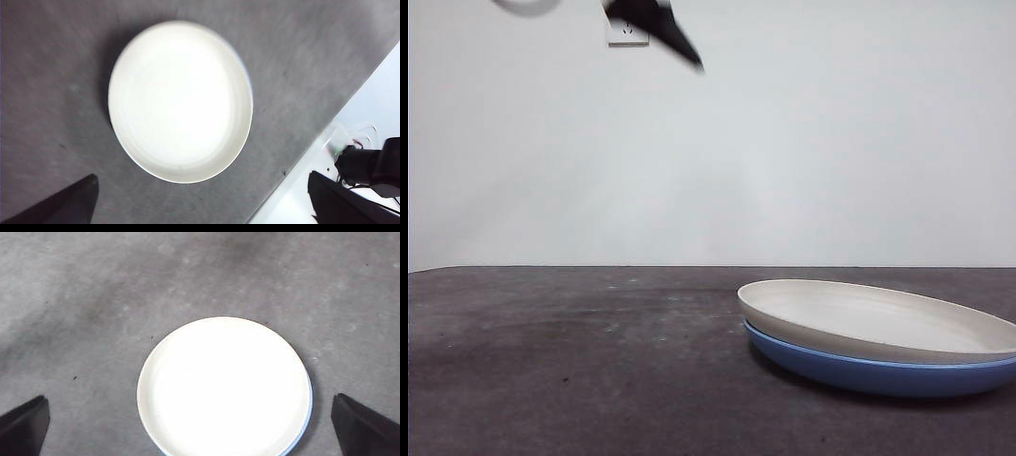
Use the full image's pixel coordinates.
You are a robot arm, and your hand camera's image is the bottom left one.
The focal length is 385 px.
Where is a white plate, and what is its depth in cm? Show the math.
Location: (225, 393)
Edge pixels: (161, 451), (287, 343)
Apparent size = √((287 − 161)² + (451 − 343)²) = 166 px
Actual size ≈ 20.1 cm
Distance = focal length × actual size / apparent size = 385 × 20.1 / 166 = 46.6 cm
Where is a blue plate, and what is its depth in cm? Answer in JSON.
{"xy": [291, 448], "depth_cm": 40.6}
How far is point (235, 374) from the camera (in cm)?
49.3
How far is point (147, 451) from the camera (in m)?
0.46
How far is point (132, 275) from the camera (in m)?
0.66
